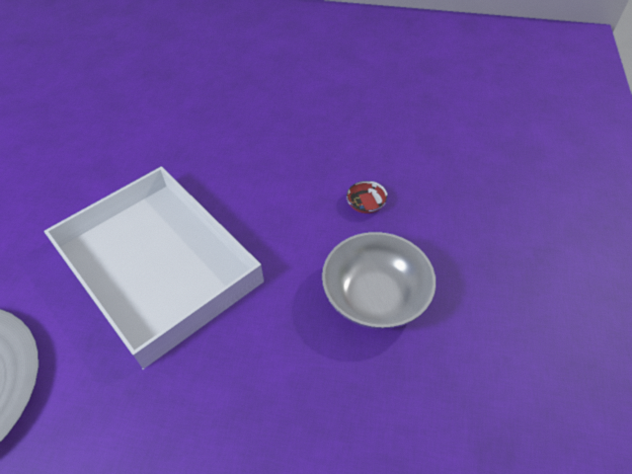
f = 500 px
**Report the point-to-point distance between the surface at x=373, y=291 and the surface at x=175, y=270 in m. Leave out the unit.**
0.246

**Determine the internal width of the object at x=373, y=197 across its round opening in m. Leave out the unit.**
0.052

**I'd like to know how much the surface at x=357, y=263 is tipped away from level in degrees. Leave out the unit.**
38

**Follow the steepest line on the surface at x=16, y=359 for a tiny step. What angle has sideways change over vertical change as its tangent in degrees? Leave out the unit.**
74

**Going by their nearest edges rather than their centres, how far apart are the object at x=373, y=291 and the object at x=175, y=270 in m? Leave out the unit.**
0.073

